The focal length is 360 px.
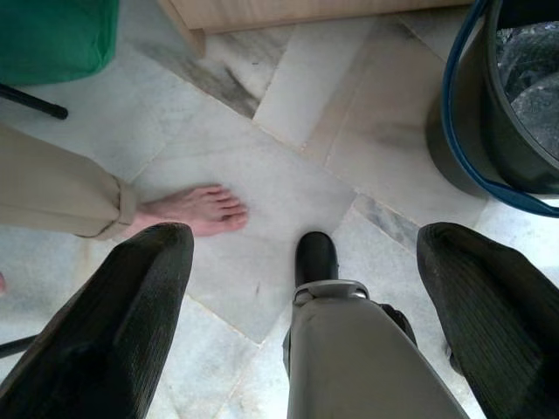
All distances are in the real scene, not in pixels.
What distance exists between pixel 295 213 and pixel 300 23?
13.44 inches

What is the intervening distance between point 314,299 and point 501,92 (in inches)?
9.91

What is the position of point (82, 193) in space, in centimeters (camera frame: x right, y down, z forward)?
(-23.6, -1.9, 41.9)

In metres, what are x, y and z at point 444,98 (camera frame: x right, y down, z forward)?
(0.181, -0.124, 0.391)

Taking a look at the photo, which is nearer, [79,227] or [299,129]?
[79,227]

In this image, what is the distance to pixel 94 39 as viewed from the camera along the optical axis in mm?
637

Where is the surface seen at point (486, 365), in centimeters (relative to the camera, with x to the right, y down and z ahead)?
(4.2, 3.2, 7.1)

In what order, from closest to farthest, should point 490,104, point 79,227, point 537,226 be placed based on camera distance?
1. point 490,104
2. point 79,227
3. point 537,226

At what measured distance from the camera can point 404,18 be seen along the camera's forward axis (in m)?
0.62

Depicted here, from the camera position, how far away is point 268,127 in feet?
2.08

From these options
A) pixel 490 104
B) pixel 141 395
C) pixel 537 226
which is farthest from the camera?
pixel 537 226

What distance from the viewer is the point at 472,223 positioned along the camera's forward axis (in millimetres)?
590

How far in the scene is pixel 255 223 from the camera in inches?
24.52

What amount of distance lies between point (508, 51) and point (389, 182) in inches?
9.64

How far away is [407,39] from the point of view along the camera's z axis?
0.62 metres

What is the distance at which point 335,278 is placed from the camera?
1.889 ft

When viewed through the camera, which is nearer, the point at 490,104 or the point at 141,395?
the point at 141,395

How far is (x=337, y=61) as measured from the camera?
24.67 inches

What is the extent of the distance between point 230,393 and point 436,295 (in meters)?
0.60

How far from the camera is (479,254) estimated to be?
74mm

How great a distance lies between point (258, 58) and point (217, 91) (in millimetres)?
93

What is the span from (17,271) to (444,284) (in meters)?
0.79
